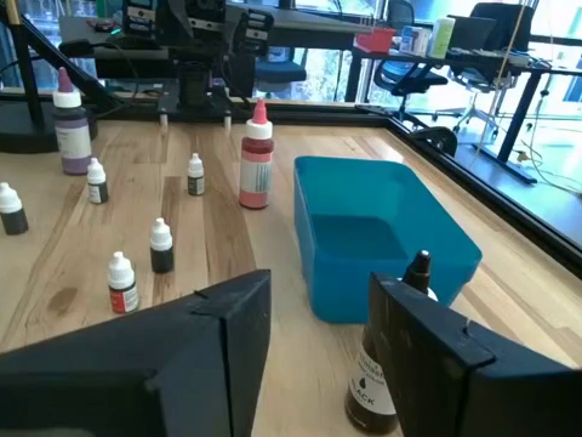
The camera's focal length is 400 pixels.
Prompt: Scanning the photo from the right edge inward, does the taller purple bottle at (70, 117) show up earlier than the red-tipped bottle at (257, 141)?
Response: No.

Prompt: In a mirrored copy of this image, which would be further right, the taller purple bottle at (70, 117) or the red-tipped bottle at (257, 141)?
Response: The taller purple bottle.

